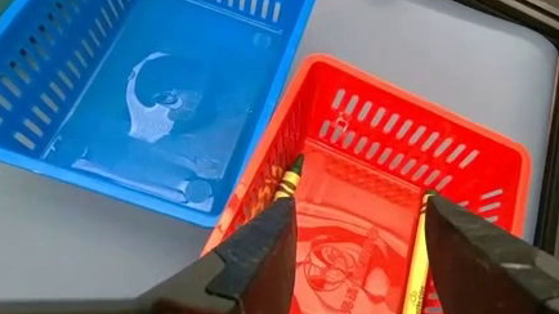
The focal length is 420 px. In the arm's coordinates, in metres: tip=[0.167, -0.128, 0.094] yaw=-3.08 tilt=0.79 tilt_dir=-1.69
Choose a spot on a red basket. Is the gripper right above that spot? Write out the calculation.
Red basket: at (360, 240)
Where the gripper would land: (309, 270)
Error right in the picture ≈ 0.026 m
Error up in the picture ≈ 0.016 m
Picture right, in the arm's axes = (cos(yaw), sin(yaw)) = (cos(-3.08), sin(-3.08)) = (-0.998, -0.062)
Picture up, in the arm's axes = (-sin(yaw), cos(yaw)) = (0.062, -0.998)
Move = error right × picture right + error up × picture up = 0.026 × (-0.998, -0.062) + 0.016 × (0.062, -0.998) = (-0.025, -0.018) m
New position = tip + move = (0.167, -0.128) + (-0.025, -0.018) = (0.142, -0.146) m
Distance to move = √((-0.025)² + (-0.018)²) = 0.031 m
Lined up (within 0.02 m)? 0.031 ≥ 0.02, so no
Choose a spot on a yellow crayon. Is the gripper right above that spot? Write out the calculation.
Yellow crayon: at (410, 290)
Where the gripper would land: (309, 270)
Error right in the picture ≈ 0.050 m
Error up in the picture ≈ -0.009 m
Picture right, in the arm's axes = (cos(yaw), sin(yaw)) = (cos(-3.08), sin(-3.08)) = (-0.998, -0.062)
Picture up, in the arm's axes = (-sin(yaw), cos(yaw)) = (0.062, -0.998)
Move = error right × picture right + error up × picture up = 0.050 × (-0.998, -0.062) + (-0.009) × (0.062, -0.998) = (-0.050, 0.006) m
New position = tip + move = (0.167, -0.128) + (-0.050, 0.006) = (0.117, -0.122) m
Distance to move = √((-0.050)² + 0.006²) = 0.050 m
Lined up (within 0.02 m)? 0.050 ≥ 0.02, so no
